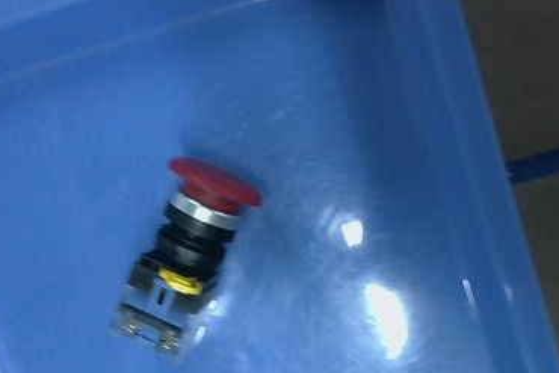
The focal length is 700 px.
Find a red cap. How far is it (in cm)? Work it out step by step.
Position in the image: (215, 189)
Endpoints: (171, 167), (247, 204)
Apparent size = √((247 - 171)² + (204 - 167)²) = 85 px
Real size ≈ 3.2 cm
Distance = focal length · real size / apparent size = 700 · 3.2 / 85 = 26.4 cm
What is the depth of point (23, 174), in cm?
29.9
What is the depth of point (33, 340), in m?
0.311
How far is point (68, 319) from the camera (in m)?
0.310
